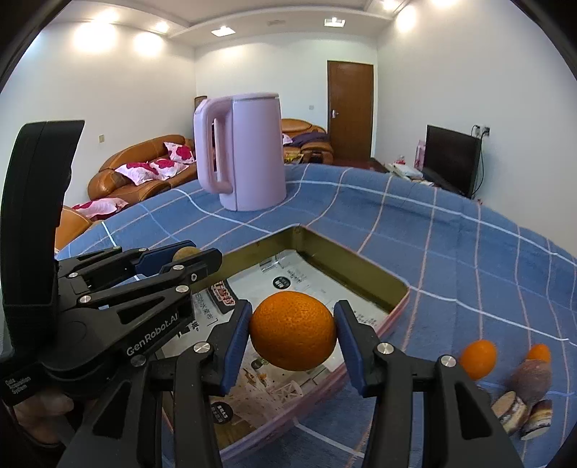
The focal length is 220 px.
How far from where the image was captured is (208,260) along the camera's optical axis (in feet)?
0.499

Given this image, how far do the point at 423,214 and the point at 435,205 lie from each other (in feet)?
0.099

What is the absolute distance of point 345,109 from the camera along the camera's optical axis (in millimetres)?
3460

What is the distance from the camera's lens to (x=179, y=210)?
1.264ft

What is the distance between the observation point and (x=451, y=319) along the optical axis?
0.178m

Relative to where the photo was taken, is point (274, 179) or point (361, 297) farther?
point (274, 179)

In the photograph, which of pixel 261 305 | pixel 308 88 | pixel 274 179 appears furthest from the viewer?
pixel 308 88

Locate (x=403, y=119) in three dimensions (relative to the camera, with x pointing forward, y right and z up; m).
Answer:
(2.337, 1.519, 1.729)

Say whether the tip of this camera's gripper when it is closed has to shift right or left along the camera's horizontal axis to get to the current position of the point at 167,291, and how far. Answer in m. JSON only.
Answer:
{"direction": "left", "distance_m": 0.061}

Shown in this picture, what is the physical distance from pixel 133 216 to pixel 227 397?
36.9 centimetres

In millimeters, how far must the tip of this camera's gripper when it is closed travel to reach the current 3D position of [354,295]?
108

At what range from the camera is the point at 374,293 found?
0.204m

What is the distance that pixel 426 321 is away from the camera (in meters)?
0.182

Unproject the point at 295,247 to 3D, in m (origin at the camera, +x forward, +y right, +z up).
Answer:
(0.268, 0.005, 0.001)

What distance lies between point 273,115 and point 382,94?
3951 millimetres

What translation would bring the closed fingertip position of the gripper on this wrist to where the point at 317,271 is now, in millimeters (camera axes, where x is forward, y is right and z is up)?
(121, 29, 10)

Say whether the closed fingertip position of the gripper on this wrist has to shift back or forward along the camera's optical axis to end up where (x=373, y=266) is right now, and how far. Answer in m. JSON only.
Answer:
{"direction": "forward", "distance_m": 0.060}

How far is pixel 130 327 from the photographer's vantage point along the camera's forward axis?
0.064 meters

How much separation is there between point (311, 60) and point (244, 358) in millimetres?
4516

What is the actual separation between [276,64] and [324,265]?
4.427m

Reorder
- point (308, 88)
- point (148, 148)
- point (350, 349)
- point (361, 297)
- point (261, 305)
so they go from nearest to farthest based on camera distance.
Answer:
point (350, 349) < point (261, 305) < point (361, 297) < point (148, 148) < point (308, 88)

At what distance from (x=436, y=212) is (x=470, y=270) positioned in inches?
4.42

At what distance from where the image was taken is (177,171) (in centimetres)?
216.2

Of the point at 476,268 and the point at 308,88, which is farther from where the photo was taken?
the point at 308,88

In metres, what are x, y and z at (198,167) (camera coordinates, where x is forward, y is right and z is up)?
(0.312, -0.146, 0.127)

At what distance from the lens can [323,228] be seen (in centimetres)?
33.2

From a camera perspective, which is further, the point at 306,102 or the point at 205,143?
the point at 306,102
